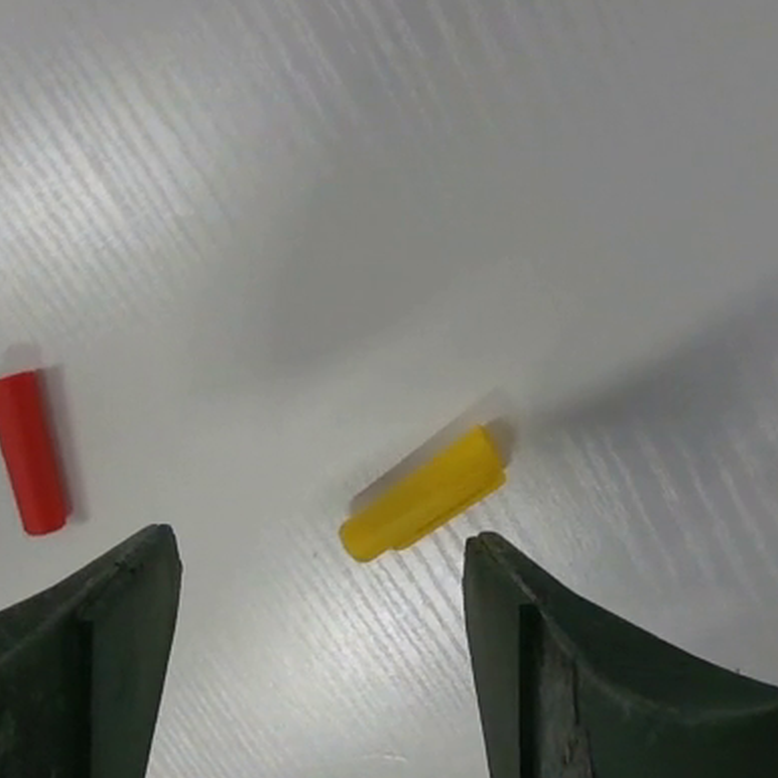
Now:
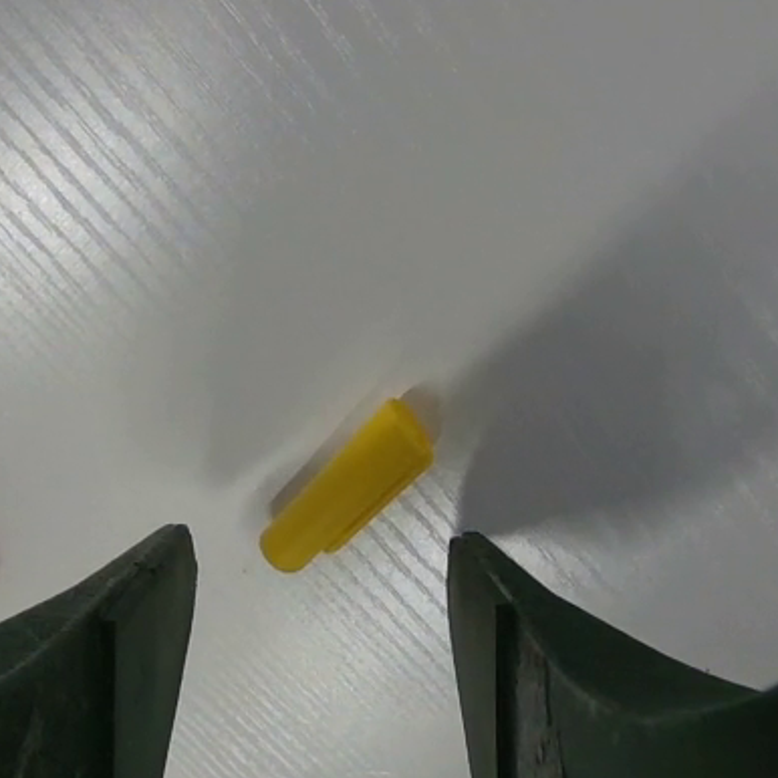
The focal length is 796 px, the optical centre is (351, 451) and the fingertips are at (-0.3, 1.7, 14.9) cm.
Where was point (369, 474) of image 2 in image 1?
[446, 489]
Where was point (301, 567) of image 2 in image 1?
[371, 559]
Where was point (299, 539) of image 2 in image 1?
[374, 534]
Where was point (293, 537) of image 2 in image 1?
[369, 531]
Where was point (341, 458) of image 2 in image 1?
[423, 471]
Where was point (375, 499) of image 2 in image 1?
[446, 510]
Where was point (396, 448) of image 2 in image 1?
[473, 470]
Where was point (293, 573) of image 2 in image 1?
[363, 563]
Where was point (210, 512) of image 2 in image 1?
[295, 499]
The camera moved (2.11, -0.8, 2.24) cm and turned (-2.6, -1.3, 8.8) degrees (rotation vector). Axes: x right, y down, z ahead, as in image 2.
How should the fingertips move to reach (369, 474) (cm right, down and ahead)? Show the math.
Same point in image 1: (446, 489)
Lens distortion: small
Corrected for the turn = (446, 489) rotated by (2.6, 1.3, -8.8) degrees = (466, 437)
Disparity in x = 466 - 369 = 97 px
Pixels from centre = 466 - 351 = 115 px
Depth = (focal length * move right - pixels from centre * move ahead) / disparity = (796 * 2.11 - 115 * 2.24) / 97 = (1679.56 - 257.6) / 97 = 1421.96 / 97 = 14.7 cm
Right of the camera = (x - centre x) * depth / focal length = (369 - 351) * 14.7 / 796 = 0.3 cm
Down from the camera = (y - centre y) * depth / focal length = (474 - 451) * 14.7 / 796 = 0.4 cm
From the fingertips = (right, down, depth) - fingertips = (0.3, 0.4, 14.7) - (-0.3, 1.7, 14.9) = (0.6, -1.3, -0.2) cm
If I closed now, would that point be between the fingertips? maybe
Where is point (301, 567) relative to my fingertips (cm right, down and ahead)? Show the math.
Same point in image 1: (371, 559)
Lens distortion: small
Corrected for the turn = (371, 559) rotated by (2.6, 1.3, -8.8) degrees = (402, 517)
Disparity in x = 402 - 301 = 101 px
Pixels from centre = 402 - 351 = 51 px
Depth = (focal length * move right - pixels from centre * move ahead) / disparity = (796 * 2.11 - 51 * 2.24) / 101 = (1679.56 - 114.24) / 101 = 1565.32 / 101 = 15.5 cm
Right of the camera = (x - centre x) * depth / focal length = (301 - 351) * 15.5 / 796 = -1.0 cm
Down from the camera = (y - centre y) * depth / focal length = (567 - 451) * 15.5 / 796 = 2.3 cm
From the fingertips = (right, down, depth) - fingertips = (-1.0, 2.3, 15.5) - (-0.3, 1.7, 14.9) = (-0.7, 0.6, 0.6) cm
If I closed now, would that point be between the fingertips? yes
